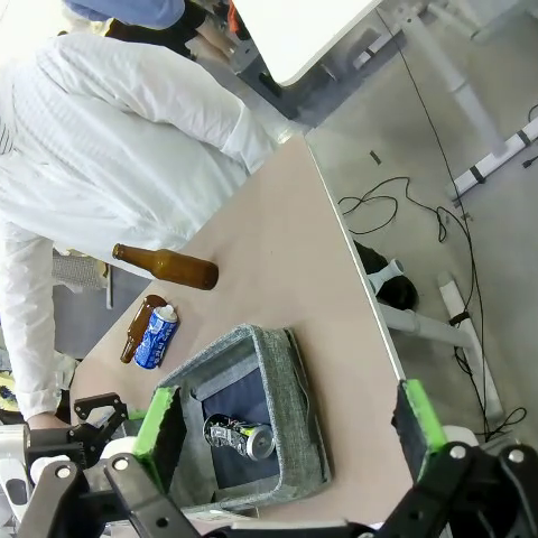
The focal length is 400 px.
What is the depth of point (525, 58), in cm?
119.2
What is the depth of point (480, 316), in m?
1.201
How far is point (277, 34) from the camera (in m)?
0.784
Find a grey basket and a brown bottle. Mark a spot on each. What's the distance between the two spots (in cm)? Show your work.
Grey basket: at (297, 473), depth ≈ 41.8 cm
Brown bottle: at (175, 268), depth ≈ 67.4 cm
Offset in the image plane ≈ 30.9 cm
Depth offset = 67.4 - 41.8 = 25.6 cm
Total distance = √(offset in the image plane² + depth offset²) = √(30.9² + 25.6²) = 40.1 cm
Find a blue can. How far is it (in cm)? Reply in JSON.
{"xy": [163, 325], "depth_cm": 77.1}
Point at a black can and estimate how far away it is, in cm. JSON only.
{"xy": [252, 439], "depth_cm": 50.3}
